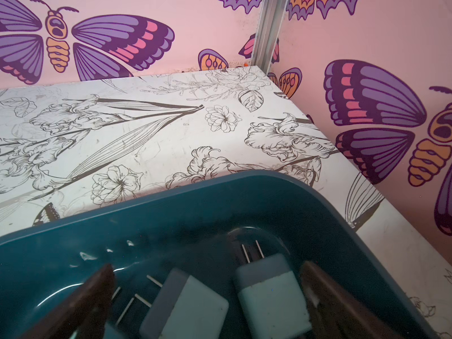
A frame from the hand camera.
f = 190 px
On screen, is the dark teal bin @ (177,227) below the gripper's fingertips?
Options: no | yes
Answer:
no
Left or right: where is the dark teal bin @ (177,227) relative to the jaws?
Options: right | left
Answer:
left
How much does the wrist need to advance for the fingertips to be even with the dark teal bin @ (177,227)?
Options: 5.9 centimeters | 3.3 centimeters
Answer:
5.9 centimeters
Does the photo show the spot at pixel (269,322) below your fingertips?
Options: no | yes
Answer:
yes
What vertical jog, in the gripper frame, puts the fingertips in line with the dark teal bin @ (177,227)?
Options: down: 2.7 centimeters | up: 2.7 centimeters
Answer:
down: 2.7 centimeters
